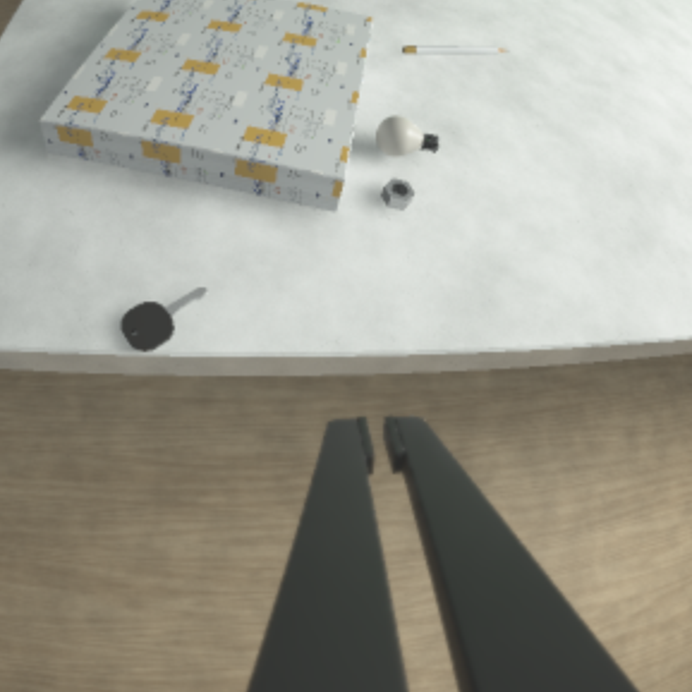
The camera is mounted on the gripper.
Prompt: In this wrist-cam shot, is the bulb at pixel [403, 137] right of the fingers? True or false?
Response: True

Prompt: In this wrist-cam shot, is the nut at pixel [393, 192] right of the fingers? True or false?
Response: True

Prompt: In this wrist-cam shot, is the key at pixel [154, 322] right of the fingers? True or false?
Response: False

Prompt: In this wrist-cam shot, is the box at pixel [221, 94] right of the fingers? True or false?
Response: False

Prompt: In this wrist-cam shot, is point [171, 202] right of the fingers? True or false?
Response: False

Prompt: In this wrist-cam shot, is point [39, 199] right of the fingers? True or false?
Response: False

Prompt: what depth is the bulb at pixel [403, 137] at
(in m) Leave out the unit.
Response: 0.385

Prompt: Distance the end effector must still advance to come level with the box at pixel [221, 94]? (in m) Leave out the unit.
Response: 0.296

